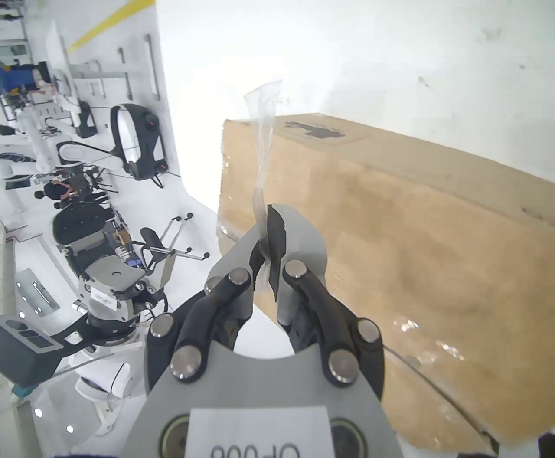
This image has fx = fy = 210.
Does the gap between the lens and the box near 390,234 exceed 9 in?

no

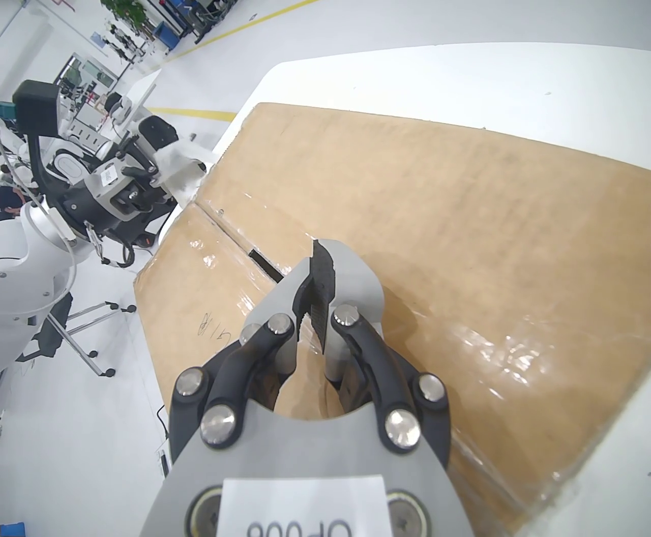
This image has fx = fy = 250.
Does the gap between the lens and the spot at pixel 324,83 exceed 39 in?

no

